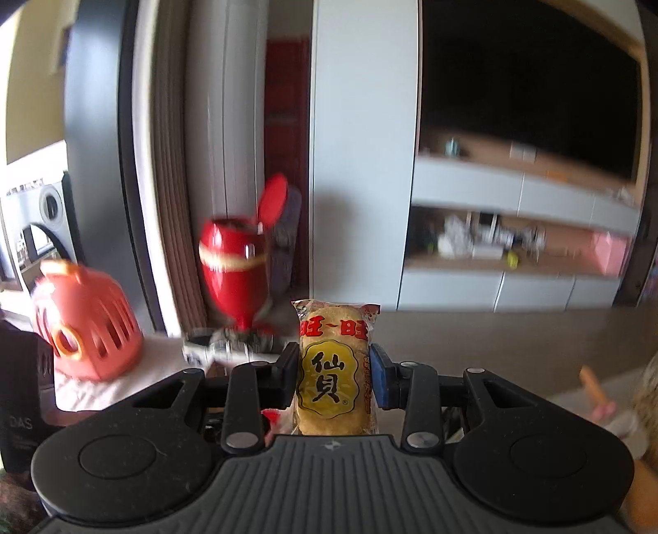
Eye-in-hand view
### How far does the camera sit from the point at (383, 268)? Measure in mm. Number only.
1469

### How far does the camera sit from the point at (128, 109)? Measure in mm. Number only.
752

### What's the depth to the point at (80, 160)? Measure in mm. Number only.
798

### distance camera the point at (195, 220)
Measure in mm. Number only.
1192

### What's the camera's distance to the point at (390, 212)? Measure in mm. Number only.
1342

